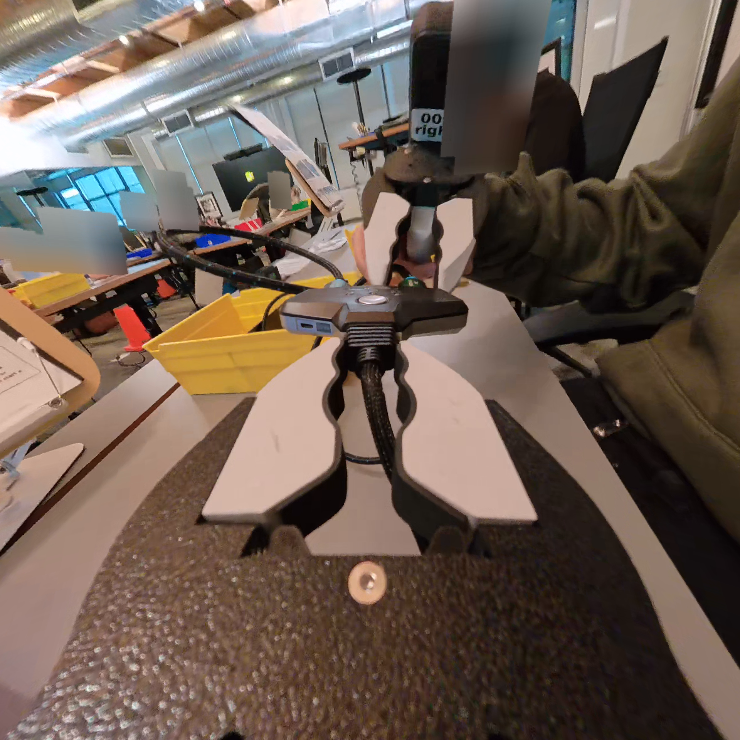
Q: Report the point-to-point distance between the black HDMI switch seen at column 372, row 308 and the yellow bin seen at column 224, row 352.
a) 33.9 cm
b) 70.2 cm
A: a
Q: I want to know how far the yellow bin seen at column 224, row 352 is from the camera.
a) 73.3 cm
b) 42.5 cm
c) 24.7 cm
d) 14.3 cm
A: b
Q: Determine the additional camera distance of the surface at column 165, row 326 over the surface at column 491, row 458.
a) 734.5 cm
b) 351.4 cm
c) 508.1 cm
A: b
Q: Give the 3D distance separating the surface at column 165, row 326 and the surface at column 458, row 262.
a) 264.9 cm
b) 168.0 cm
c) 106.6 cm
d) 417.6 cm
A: d
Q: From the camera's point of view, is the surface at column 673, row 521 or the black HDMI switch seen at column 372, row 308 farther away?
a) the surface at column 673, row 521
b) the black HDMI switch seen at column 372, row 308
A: a
